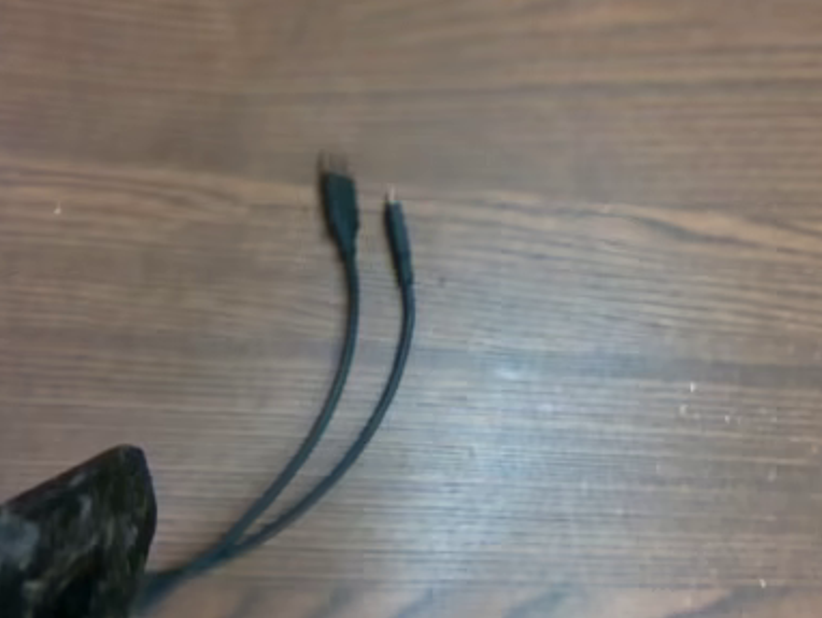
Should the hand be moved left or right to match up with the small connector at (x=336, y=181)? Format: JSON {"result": "left"}
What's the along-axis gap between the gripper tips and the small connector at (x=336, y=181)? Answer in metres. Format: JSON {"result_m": 0.209}
